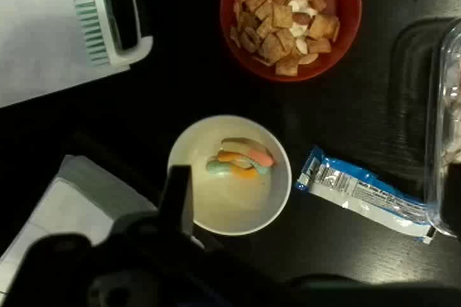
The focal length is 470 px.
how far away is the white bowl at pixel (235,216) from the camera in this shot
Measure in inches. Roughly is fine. Close to 18 in.
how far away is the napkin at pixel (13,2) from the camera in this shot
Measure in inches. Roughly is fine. Close to 20 in.
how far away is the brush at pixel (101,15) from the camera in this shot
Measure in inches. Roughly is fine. Close to 18 in.
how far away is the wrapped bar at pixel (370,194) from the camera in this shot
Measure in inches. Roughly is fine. Close to 18 in.
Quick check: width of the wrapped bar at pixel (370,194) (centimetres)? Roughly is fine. Roughly 4 cm.
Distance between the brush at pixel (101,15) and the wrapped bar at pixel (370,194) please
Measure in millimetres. 312 mm or so.
